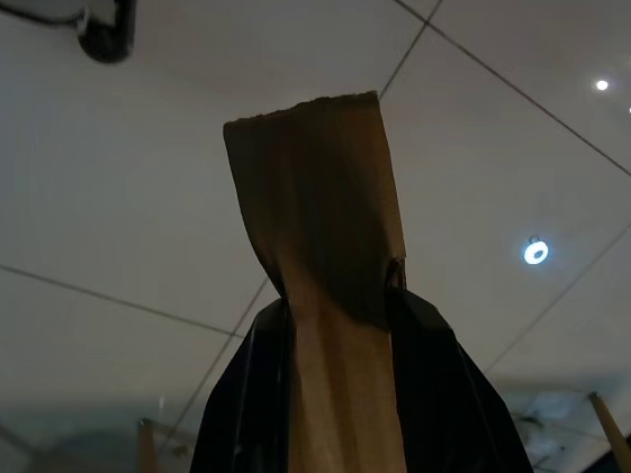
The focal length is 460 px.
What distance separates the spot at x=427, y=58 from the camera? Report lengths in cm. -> 64 cm
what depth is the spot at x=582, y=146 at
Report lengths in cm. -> 78 cm
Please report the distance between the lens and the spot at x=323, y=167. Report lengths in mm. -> 103 mm
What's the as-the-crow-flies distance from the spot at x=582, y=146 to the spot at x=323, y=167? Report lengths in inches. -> 33 in
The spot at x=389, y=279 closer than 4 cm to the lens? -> no
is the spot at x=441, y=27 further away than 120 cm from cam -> no
